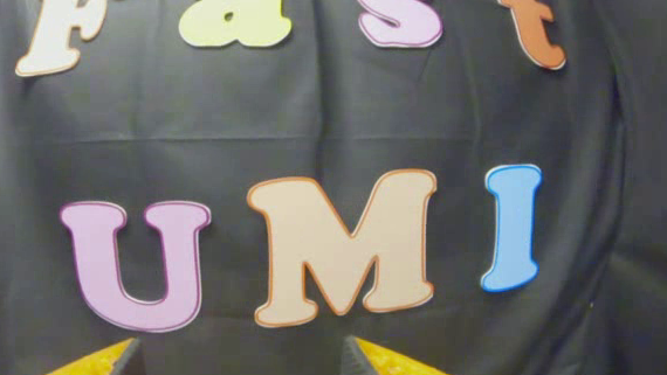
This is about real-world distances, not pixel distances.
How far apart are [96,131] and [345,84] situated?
0.490 m

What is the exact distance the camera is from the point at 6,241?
0.552m

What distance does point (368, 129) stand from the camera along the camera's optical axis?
71.9 cm

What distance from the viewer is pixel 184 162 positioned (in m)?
0.639

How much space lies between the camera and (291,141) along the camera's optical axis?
680 mm

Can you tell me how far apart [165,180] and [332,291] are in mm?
383

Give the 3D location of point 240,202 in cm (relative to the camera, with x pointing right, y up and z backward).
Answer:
(-16.1, -3.0, -65.3)

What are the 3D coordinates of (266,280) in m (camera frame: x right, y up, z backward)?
(-0.115, -0.192, -0.659)

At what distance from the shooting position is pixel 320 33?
0.719 meters

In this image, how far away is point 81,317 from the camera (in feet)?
1.899

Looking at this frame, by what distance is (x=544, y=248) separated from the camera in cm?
81.6

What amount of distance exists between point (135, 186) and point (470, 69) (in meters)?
0.754

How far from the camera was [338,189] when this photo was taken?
696 mm

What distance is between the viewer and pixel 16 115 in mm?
577

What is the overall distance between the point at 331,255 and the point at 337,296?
0.091m

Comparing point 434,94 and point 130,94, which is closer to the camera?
point 130,94

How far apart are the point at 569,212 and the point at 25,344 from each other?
129.5 cm

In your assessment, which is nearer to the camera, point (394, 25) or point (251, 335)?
point (251, 335)

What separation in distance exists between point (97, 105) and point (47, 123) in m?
0.119

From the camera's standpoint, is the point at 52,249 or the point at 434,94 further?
the point at 434,94

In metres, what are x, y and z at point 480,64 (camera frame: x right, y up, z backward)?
(0.351, 0.316, -0.800)
